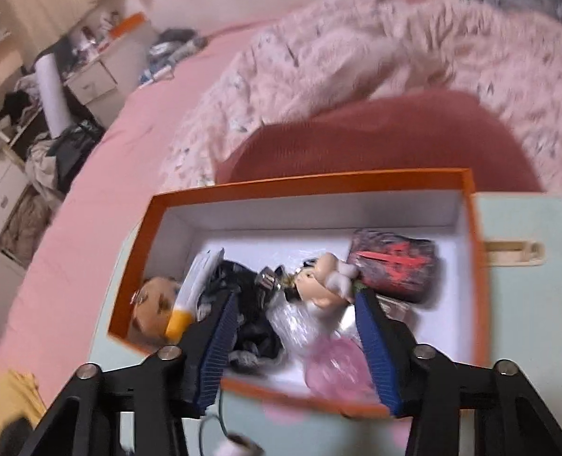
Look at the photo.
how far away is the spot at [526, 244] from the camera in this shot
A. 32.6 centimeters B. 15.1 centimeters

B

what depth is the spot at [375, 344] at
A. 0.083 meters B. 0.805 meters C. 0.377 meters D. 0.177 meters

A

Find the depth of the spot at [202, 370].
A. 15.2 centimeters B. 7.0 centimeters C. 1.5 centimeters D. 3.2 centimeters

B

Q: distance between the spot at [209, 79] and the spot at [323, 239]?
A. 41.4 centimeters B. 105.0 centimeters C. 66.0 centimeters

B

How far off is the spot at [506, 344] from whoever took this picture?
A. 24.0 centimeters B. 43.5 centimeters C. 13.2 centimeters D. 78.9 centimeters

C

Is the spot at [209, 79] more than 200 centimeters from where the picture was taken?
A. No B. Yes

A

